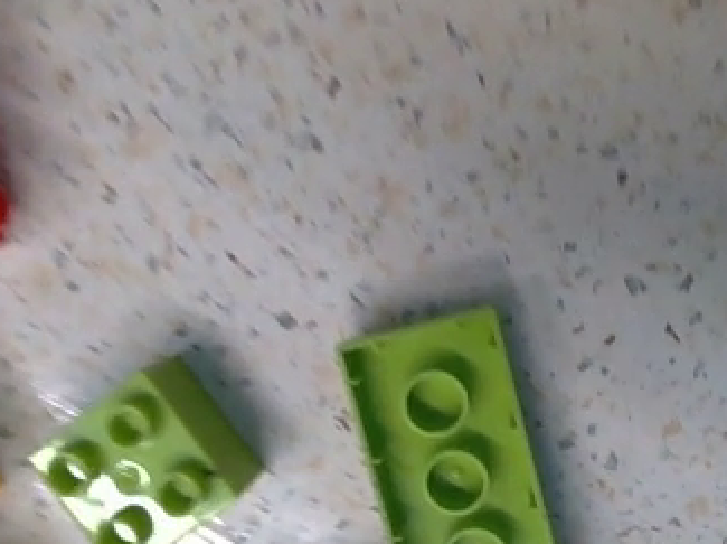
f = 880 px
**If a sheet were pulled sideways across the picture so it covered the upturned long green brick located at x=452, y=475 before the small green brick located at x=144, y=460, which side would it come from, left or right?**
right

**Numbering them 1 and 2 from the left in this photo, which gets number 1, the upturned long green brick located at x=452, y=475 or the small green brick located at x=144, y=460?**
the small green brick

